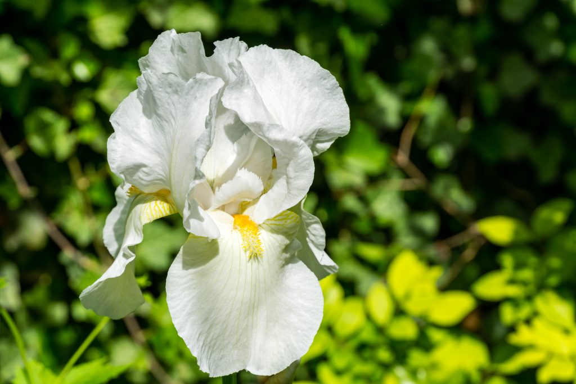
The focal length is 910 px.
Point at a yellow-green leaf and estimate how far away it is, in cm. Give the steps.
Pixel: (496, 287)
Edge pixels: (472, 285), (525, 288)
Size in the image = √((525 - 472)² + (288 - 285)²) = 53 px
True size ≈ 3.3 cm
Depth = focal length × true size / size in the image = 910 × 3.3 / 53 = 56.7 cm
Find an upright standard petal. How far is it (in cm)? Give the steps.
Pixel: (166, 139)
Edge pixels: (161, 74), (187, 229)
Size in the image = √((187 - 161)² + (229 - 74)²) = 157 px
True size ≈ 5.8 cm
Depth = focal length × true size / size in the image = 910 × 5.8 / 157 = 33.6 cm
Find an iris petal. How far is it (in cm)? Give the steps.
Pixel: (244, 301)
Edge pixels: (167, 300), (322, 301)
Size in the image = √((322 - 167)² + (301 - 300)²) = 155 px
True size ≈ 5.7 cm
Depth = focal length × true size / size in the image = 910 × 5.7 / 155 = 33.5 cm
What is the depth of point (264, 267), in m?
0.34
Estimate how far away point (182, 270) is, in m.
0.33
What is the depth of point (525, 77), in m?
0.67
